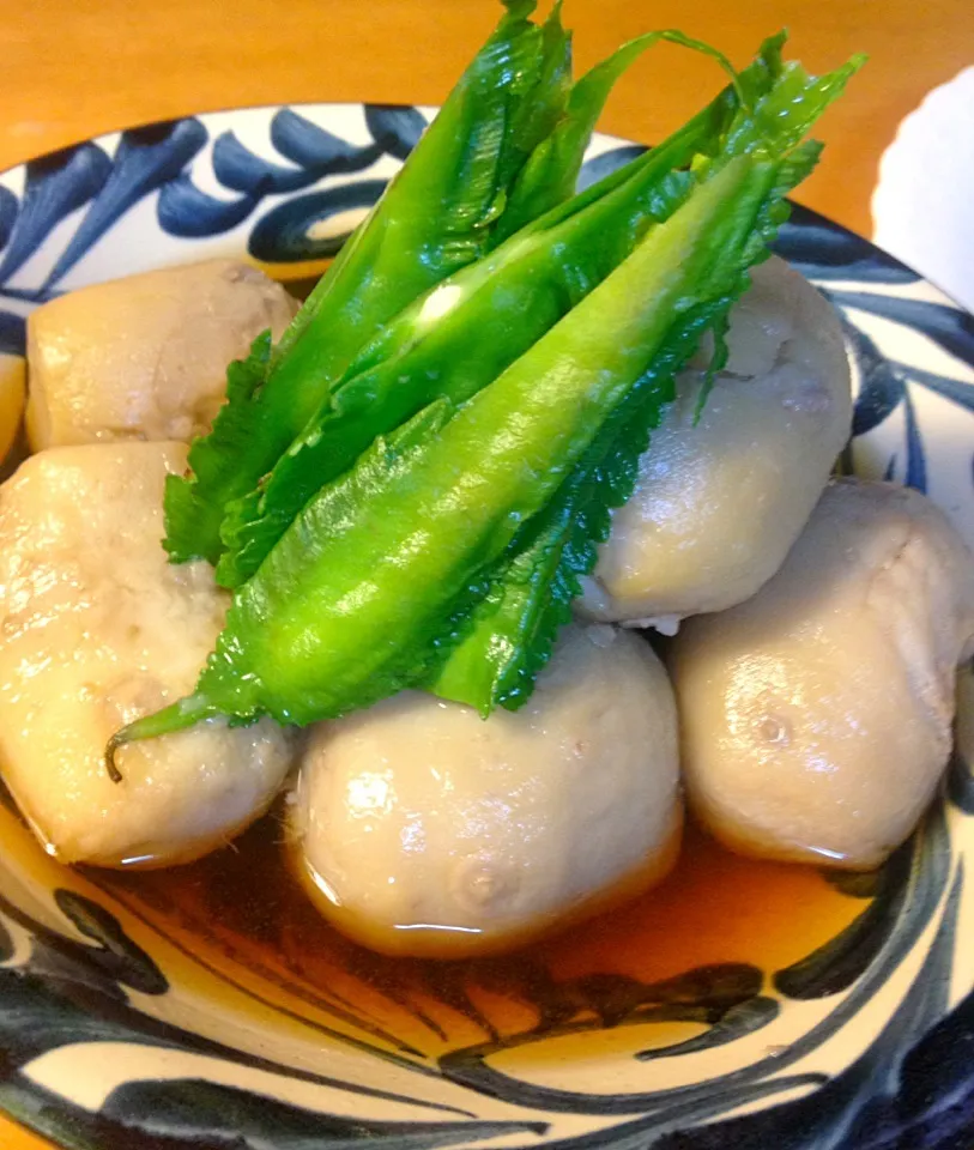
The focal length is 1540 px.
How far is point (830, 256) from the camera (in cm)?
23.6
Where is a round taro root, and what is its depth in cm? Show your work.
Location: (494, 804)
Edges: (303, 876), (673, 739)
Span in the image = √((673 - 303)² + (876 - 739)²) = 395 px
Physical span ≈ 4.8 cm
Depth = focal length × physical span / span in the image = 1540 × 4.8 / 395 = 18.7 cm
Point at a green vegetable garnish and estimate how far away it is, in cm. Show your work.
Location: (497, 429)
Edges: (114, 776), (857, 58)
Span in the image = √((857 - 114)² + (776 - 58)²) = 1033 px
Physical span ≈ 11.1 cm
Depth = focal length × physical span / span in the image = 1540 × 11.1 / 1033 = 16.5 cm
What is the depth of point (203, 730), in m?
0.184
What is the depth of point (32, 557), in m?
0.191
